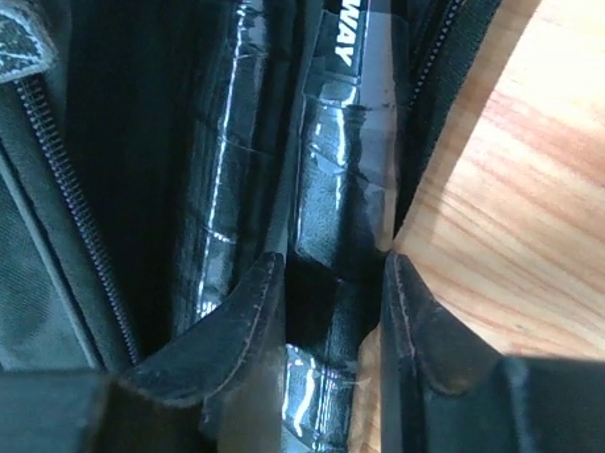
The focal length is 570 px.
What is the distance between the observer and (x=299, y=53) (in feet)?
0.460

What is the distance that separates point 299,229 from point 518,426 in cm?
10.2

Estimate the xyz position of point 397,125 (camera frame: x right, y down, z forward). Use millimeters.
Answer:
(22, -23, 128)

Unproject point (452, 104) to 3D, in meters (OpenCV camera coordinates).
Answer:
(0.036, -0.029, 0.130)

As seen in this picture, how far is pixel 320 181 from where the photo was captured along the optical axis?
0.428ft

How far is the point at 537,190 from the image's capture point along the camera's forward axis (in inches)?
4.98

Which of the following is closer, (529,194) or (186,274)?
(529,194)

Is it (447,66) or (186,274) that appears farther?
(186,274)

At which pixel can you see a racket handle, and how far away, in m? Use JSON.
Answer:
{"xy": [340, 161], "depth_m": 0.127}

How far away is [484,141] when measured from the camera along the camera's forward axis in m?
0.130

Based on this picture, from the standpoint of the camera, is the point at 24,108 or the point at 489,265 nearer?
the point at 24,108

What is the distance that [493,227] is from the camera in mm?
135

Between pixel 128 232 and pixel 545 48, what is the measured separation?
0.128 metres

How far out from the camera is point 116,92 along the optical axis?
0.173m

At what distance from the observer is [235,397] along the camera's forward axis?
0.066m

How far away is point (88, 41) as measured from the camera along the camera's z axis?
0.167 m

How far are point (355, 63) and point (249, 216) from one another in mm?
52

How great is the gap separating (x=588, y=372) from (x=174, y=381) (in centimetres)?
5.2
